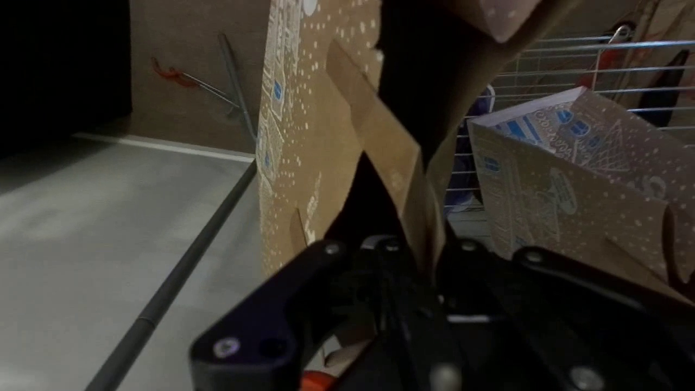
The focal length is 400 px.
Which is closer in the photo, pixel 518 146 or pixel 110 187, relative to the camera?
pixel 518 146

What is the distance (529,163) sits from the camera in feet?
1.532

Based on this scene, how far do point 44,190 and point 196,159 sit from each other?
0.532 metres

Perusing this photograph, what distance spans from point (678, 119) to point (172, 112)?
164.8cm

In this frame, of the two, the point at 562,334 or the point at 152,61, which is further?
the point at 152,61

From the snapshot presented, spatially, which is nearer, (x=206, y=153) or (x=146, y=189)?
(x=146, y=189)

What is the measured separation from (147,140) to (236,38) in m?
0.571

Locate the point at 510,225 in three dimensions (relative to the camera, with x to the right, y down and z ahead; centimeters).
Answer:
(23.2, 4.1, 57.5)

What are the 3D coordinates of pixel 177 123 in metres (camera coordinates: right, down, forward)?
(-0.715, -0.307, 1.654)

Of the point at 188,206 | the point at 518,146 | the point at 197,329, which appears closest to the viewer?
the point at 518,146

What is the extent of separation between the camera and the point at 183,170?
4.781ft

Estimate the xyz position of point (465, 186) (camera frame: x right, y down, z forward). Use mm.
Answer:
(242, -22, 835)

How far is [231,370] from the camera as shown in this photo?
0.261 ft

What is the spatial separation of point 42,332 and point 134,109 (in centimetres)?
116.4

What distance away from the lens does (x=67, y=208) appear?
3.538 ft

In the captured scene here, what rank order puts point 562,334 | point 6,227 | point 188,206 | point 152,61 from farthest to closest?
point 152,61 → point 188,206 → point 6,227 → point 562,334

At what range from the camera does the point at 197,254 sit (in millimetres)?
710

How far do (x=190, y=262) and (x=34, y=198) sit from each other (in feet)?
2.388

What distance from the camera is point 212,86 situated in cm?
158.9

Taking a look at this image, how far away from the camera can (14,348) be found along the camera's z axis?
661 millimetres

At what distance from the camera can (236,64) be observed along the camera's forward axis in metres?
1.555

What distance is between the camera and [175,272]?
647 mm

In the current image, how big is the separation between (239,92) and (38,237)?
33.43 inches
